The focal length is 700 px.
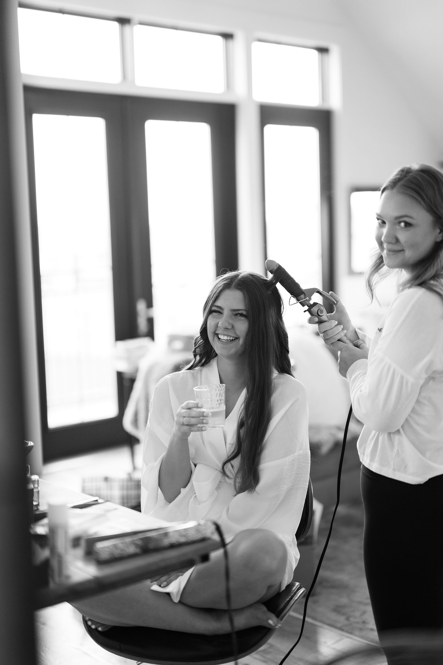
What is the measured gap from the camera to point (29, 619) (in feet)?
2.24

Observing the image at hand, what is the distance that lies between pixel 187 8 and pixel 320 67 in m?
1.35

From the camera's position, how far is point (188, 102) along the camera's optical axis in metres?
4.88

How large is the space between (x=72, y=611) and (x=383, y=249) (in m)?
1.77

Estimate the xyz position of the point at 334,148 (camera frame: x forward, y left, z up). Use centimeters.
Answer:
(557, -89, 146)

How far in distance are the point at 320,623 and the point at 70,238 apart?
9.57 feet

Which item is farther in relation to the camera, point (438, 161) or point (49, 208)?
point (438, 161)

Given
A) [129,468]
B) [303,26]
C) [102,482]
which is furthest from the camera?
[303,26]

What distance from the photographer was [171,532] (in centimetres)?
125

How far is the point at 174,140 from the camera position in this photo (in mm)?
4852

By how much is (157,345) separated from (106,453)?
80 cm

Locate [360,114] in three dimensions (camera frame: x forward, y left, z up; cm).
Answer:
(557, -110, 172)

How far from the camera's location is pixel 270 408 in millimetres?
1766

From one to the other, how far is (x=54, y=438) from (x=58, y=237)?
1.27 meters

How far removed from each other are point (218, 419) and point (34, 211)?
3.05m

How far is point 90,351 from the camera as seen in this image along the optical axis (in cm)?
459

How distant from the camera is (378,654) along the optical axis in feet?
5.76

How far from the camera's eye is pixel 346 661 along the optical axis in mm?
1940

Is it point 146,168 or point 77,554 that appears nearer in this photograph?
point 77,554

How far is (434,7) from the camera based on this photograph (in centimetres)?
475

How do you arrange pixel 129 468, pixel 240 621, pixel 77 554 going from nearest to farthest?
1. pixel 77 554
2. pixel 240 621
3. pixel 129 468

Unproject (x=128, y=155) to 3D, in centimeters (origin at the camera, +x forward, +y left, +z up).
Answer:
(459, 61, 116)

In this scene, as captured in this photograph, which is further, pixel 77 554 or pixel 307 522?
pixel 307 522
